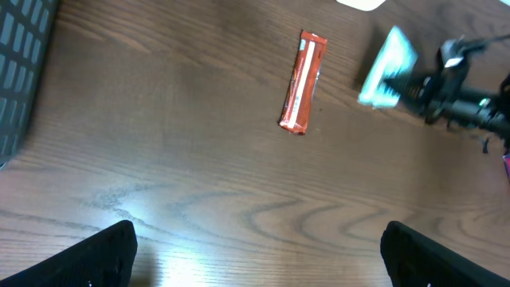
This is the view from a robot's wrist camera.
What's the physical length of the orange snack packet @ <292, 120>?
1) 6.9 inches
2) 20.9 inches
3) 14.5 inches
4) 10.0 inches
-> 1
what is distance of the orange snack packet @ <292, 120> to the camera
1) 33.0 inches
2) 17.4 inches
3) 62.7 inches
-> 2
